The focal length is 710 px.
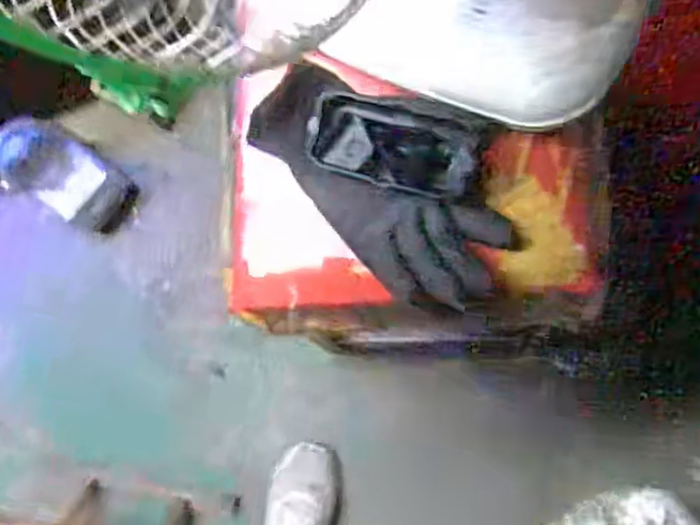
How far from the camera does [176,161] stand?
3.589ft

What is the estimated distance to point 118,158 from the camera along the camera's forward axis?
1.080 meters

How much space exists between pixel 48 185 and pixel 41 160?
3.7 centimetres

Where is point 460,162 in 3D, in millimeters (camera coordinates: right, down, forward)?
(74, -67, 475)

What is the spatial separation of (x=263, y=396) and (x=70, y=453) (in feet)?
1.011

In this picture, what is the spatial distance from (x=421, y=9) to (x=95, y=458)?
0.852 m

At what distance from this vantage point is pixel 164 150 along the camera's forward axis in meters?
1.093

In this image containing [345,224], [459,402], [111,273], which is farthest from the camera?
[111,273]

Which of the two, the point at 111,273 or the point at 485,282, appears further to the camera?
the point at 111,273

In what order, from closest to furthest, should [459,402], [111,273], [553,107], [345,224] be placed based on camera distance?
[553,107] < [345,224] < [459,402] < [111,273]

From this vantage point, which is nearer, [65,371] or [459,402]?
[459,402]

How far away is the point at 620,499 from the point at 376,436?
455 mm

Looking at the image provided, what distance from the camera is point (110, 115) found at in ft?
3.442

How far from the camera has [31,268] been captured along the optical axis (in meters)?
1.114

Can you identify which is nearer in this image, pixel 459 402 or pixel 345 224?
pixel 345 224

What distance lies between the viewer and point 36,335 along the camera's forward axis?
3.642 feet

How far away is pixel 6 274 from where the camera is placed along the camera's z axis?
1.122 meters

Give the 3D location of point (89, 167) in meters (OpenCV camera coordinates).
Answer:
(-0.370, -0.134, 1.005)

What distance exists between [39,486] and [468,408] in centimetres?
71.2

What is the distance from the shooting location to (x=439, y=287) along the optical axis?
1.627 ft

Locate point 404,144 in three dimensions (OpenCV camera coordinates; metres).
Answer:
(0.037, -0.080, 0.481)

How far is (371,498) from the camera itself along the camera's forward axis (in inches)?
39.61

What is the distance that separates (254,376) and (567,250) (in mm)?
656
